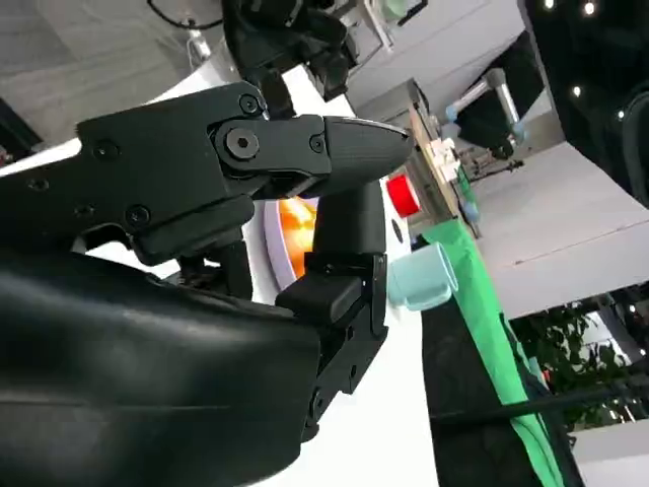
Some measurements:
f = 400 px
depth at the green cloth near x=486, y=335 ... 0.9 meters
depth at the spot at pixel x=315, y=463 ... 0.3 meters
depth to the spot at pixel x=511, y=191 ... 2.6 meters
distance between the spot at pixel x=315, y=463 and the green cloth near x=486, y=335 ... 0.7 meters
camera range to the spot at pixel x=541, y=296 ... 2.4 meters
the spot at pixel x=538, y=191 depth from viewpoint ... 2.5 meters
